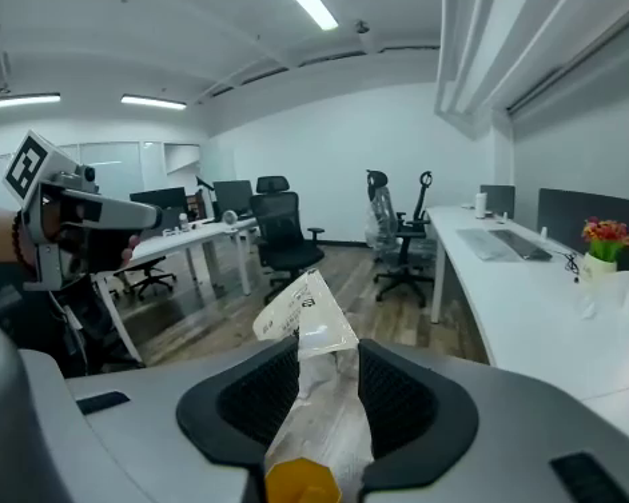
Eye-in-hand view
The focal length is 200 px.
Prompt: how much further back is point [164, 140] compared to point [432, 234]
Answer in meters. Roughly is fine.
Response: 1.0 meters

Prompt: Which of these two is further from the camera: point [155, 326], point [227, 174]?
Response: Point [227, 174]

Prompt: Does point [247, 163] fall at a range of less than 5 meters from the camera?
Response: Yes

Prompt: Which is nearer to us in this shot, point [250, 191] or point [204, 194]?
Response: Point [250, 191]

Prompt: How far is point [155, 326] away from point [432, 234] in meters? Roughly is fine.
Response: 3.3 meters

